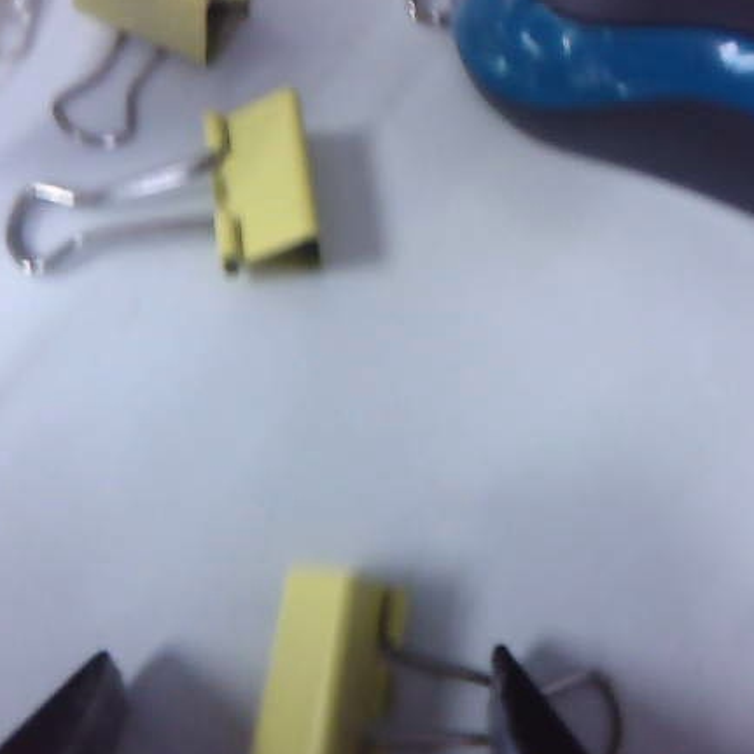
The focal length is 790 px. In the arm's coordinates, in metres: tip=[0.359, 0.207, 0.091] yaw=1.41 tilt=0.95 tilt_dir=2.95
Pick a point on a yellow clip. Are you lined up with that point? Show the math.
Yellow clip: pixel (321, 677)
Where the gripper would land if it went straight down: (311, 660)
Offset right in the image ≈ 0.000 m
Offset up in the image ≈ -0.002 m
Image right, in the arm's axes = (cos(yaw), sin(yaw)) = (cos(1.41), sin(1.41)) = (0.160, 0.987)
Image up, in the arm's axes = (-sin(yaw), cos(yaw)) = (-0.987, 0.160)
Move = offset right × image right + offset up × image up = 0.000 × (0.160, 0.987) + (-0.002) × (-0.987, 0.160) = (0.002, 0.000) m
New position = tip + move = (0.359, 0.207) + (0.002, 0.000) = (0.361, 0.207) m
Distance to move = √(0.002² + 0.000²) = 0.002 m
Lined up (within 0.02 m)? 0.002 < 0.02, so yes
